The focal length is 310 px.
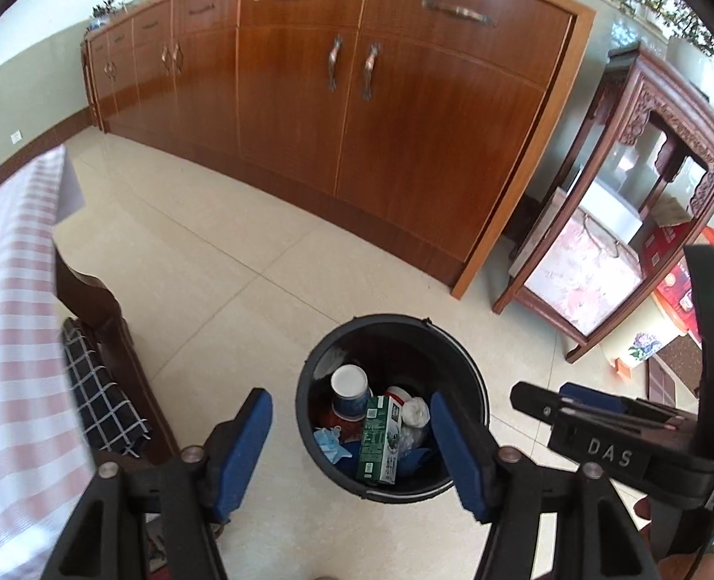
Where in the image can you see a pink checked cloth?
(2, 335)

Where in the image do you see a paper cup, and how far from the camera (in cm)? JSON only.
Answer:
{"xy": [350, 390], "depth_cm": 41.8}

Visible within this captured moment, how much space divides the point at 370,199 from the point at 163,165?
3.095 ft

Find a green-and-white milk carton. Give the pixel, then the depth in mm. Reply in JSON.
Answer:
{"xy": [380, 440], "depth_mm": 388}

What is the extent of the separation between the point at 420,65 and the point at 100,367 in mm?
812

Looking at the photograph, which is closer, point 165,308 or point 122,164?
point 165,308

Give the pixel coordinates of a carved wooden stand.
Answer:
(631, 118)

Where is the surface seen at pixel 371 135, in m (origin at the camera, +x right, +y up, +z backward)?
(0.033, 0.346, -0.622)

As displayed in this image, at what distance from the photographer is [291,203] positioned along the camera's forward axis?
3.011 ft

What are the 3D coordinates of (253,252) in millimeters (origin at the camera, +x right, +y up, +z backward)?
(-273, 102, -772)

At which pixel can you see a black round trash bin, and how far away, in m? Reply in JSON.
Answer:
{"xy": [317, 355], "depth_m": 0.357}

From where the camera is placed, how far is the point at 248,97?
703mm

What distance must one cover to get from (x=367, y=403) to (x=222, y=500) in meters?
0.401

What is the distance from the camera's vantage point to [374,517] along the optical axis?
428 mm

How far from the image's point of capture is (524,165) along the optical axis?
1.571ft

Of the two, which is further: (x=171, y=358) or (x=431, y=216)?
(x=431, y=216)

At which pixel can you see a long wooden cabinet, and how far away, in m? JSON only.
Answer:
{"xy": [357, 105], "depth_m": 0.585}

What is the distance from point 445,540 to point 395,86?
0.880 metres

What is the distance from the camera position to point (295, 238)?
2.707 feet

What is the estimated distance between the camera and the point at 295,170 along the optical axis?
0.808 m

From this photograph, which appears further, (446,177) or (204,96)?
(204,96)

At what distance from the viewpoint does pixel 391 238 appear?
2.614 ft

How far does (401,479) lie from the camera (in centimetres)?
38.7
